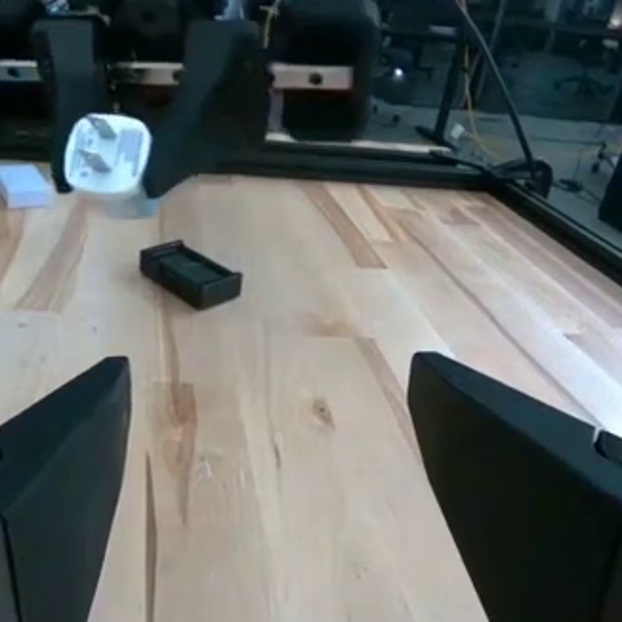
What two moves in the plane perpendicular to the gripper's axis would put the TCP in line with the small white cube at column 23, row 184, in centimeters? 17.3 cm to the left, 4.3 cm down
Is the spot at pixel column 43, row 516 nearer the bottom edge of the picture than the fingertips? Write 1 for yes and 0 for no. 1
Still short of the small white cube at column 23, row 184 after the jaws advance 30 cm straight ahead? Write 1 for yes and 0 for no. 1
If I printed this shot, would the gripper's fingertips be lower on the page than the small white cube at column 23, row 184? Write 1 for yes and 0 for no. 1
